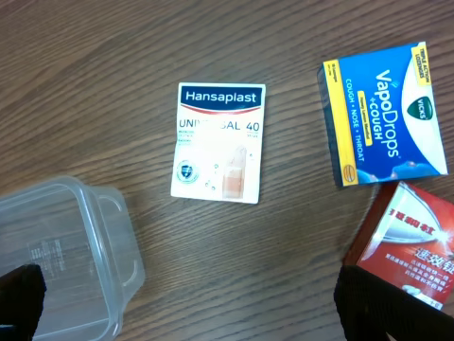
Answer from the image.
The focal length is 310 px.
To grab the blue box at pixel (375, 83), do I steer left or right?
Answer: right
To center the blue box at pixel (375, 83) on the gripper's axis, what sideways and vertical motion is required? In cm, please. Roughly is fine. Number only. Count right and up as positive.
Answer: 16, 3
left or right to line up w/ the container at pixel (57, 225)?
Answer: left
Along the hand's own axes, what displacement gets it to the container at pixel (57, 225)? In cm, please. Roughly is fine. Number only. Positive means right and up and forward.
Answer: -15, -13, 22
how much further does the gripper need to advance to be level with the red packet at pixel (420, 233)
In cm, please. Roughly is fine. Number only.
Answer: 13
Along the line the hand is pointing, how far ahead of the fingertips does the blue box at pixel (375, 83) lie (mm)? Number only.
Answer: 195
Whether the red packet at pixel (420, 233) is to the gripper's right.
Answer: Yes
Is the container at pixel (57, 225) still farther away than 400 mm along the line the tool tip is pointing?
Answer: No
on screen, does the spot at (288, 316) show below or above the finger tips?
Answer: Below
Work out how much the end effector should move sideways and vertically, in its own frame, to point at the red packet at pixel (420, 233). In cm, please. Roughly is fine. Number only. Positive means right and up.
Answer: 19, -8
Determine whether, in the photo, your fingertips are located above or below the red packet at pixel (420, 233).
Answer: Below
